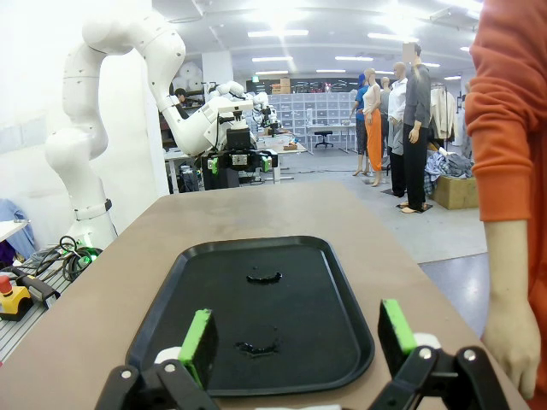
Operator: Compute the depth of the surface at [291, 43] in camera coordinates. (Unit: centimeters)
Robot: About 499.4 cm
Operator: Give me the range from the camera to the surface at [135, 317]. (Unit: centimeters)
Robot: About 37.1 cm
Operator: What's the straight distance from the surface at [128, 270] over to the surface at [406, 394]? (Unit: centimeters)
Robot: About 51.6 cm
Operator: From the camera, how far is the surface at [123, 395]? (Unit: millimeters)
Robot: About 79 mm
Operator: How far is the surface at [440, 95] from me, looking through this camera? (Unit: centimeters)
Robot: About 362.1 cm
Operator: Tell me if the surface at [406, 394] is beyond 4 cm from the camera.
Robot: Yes
